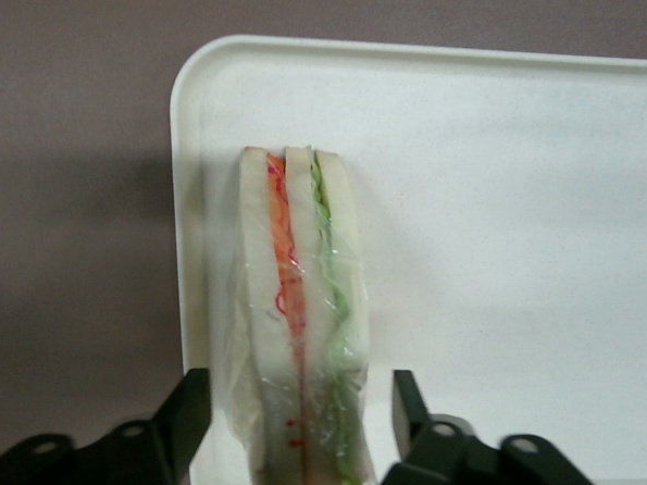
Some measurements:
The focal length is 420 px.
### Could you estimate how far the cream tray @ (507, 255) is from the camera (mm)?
228 millimetres

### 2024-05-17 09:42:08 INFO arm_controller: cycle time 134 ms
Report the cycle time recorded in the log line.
134 ms

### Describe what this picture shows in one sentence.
A sandwich in clear plastic wrap lies on a white tray on a brownish-grey surface, with two black gripper fingers at the bottom edge.

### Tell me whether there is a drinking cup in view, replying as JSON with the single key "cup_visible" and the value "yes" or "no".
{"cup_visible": "no"}

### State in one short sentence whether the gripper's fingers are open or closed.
The gripper's fingers are open.

